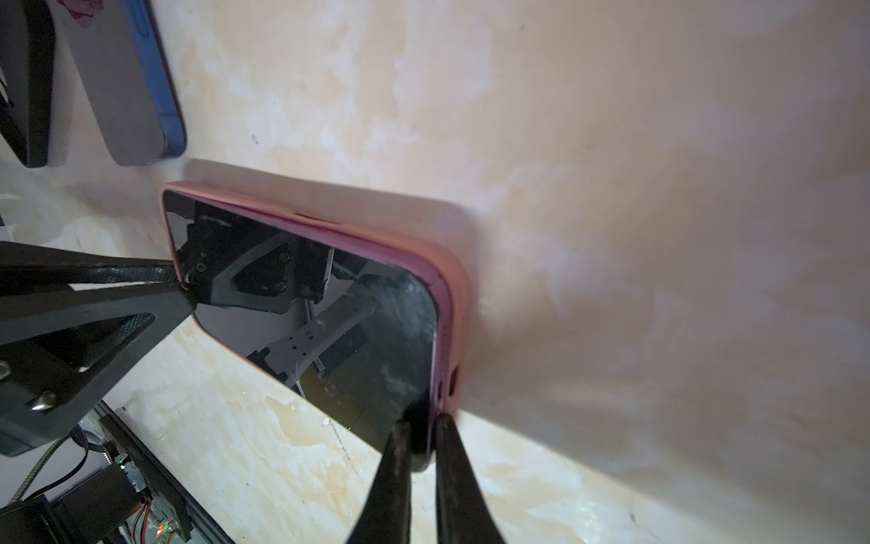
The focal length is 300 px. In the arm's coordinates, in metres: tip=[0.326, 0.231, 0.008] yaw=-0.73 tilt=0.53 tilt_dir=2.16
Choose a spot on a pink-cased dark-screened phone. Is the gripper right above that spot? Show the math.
Pink-cased dark-screened phone: at (213, 218)
Going straight down, the gripper lands at: (418, 432)
Error right in the image ~ -0.091 m
Error up in the image ~ 0.053 m
Image right, in the arm's axes = (cos(yaw), sin(yaw)) = (cos(-0.73), sin(-0.73)) = (0.745, -0.667)
Image up, in the arm's axes = (-sin(yaw), cos(yaw)) = (0.667, 0.745)
Move = error right * image right + error up * image up = -0.091 * (0.745, -0.667) + 0.053 * (0.667, 0.745) = (-0.032, 0.100) m
Target = tip + move = (0.326, 0.231) + (-0.032, 0.100) = (0.294, 0.331) m
Length of the move = sqrt((-0.032)**2 + 0.100**2) = 0.105 m
Lined up (within 0.02 m)? 0.105 >= 0.02, so no
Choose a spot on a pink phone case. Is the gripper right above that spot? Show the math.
Pink phone case: at (261, 210)
Going straight down, the gripper lands at: (418, 432)
Error right in the image ~ -0.063 m
Error up in the image ~ 0.058 m
Image right, in the arm's axes = (cos(yaw), sin(yaw)) = (cos(-0.73), sin(-0.73)) = (0.745, -0.667)
Image up, in the arm's axes = (-sin(yaw), cos(yaw)) = (0.667, 0.745)
Move = error right * image right + error up * image up = -0.063 * (0.745, -0.667) + 0.058 * (0.667, 0.745) = (-0.008, 0.085) m
Target = tip + move = (0.326, 0.231) + (-0.008, 0.085) = (0.318, 0.316) m
Length of the move = sqrt((-0.008)**2 + 0.085**2) = 0.085 m
Lined up (within 0.02 m)? 0.085 >= 0.02, so no
